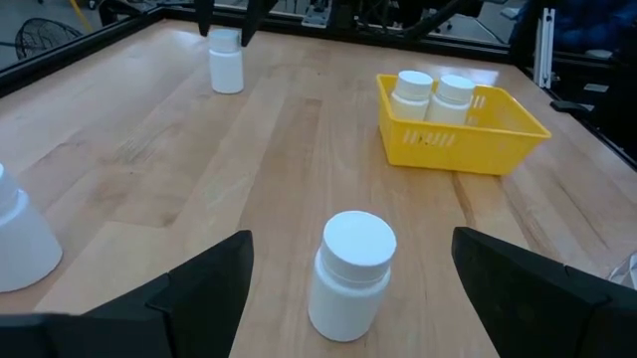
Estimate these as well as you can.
Who is nearer to the camera, the point at 559,213 or the point at 231,63? Answer in a sentence. The point at 559,213 is nearer the lens.
What's the 3D distance the point at 216,310 to the point at 50,147 (cm)? A rough figure will do. Tell me briefly. 31 cm
Which sits further from the lens, the point at 50,147 or the point at 378,241? Tell me briefly. The point at 50,147, I'd say.
